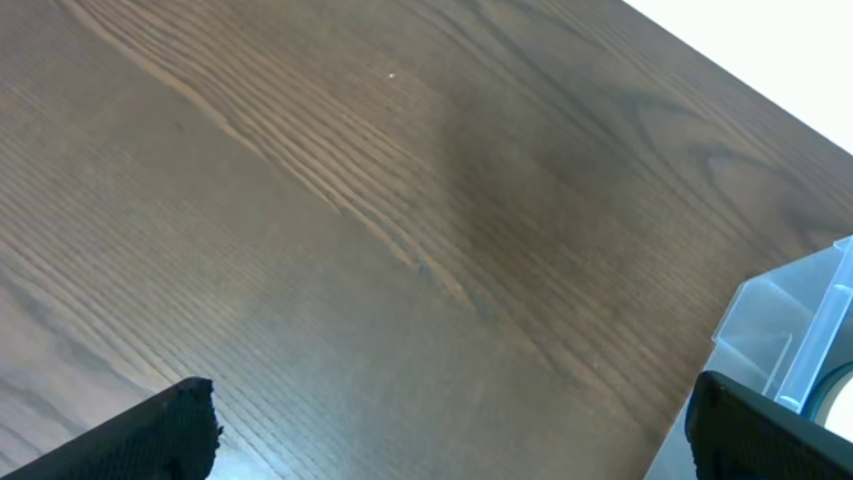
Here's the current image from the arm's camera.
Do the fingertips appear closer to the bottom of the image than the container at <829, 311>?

yes

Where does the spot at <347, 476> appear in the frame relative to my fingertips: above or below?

below

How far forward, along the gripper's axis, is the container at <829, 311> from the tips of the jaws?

16.7 cm

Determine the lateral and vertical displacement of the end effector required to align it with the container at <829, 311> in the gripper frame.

right 23.0 cm, down 10.0 cm

